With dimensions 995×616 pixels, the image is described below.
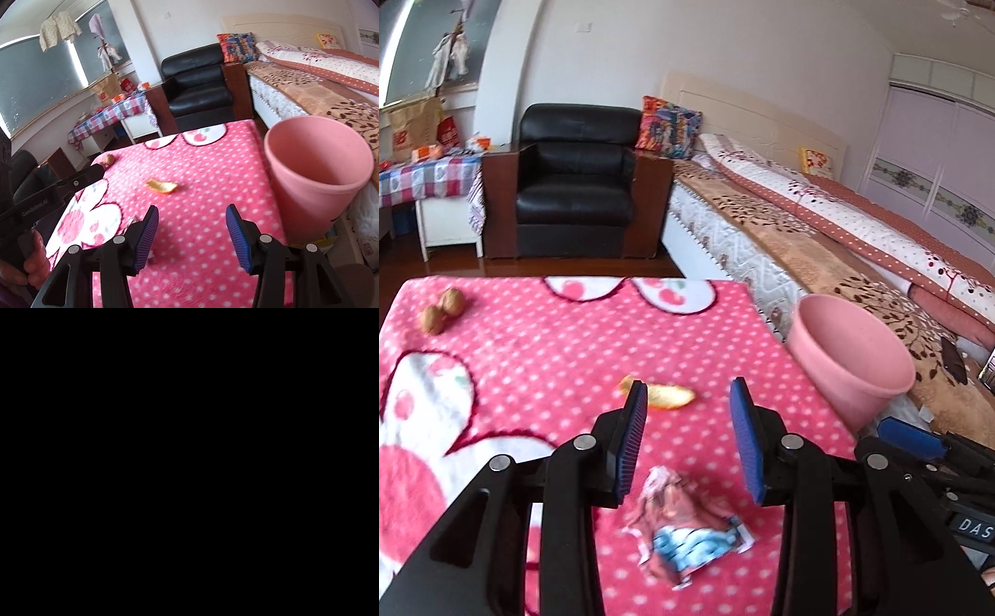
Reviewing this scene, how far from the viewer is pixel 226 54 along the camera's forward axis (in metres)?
1.442

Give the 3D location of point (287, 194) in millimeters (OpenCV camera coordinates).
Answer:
(162, 63, 227)

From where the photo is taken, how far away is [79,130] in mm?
1688

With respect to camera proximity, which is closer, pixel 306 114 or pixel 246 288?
pixel 246 288

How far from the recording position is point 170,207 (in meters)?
0.264

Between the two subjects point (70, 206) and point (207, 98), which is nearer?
point (70, 206)

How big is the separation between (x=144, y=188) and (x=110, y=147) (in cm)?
199.6

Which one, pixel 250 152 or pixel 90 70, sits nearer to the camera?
pixel 250 152

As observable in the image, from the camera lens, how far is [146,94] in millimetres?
1385

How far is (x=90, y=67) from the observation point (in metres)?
1.924

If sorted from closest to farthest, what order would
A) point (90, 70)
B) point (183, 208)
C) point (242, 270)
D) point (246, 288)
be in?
point (246, 288) < point (242, 270) < point (183, 208) < point (90, 70)

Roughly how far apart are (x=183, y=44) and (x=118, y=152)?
5.865 ft

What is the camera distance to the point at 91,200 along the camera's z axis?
13.82 inches

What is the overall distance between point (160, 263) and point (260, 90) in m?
1.143

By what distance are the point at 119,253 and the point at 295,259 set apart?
0.088 metres

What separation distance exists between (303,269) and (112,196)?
37.4 centimetres

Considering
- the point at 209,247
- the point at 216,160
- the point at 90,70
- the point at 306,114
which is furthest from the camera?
the point at 90,70

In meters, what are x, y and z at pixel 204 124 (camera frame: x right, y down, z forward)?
(0.135, -0.274, 1.486)

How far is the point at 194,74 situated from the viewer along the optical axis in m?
1.635

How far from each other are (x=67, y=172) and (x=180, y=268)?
1.287 m

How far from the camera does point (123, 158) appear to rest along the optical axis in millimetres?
469

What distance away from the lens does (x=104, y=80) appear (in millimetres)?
1652

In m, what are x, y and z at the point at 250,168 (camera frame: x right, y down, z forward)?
(0.104, 0.023, 0.264)
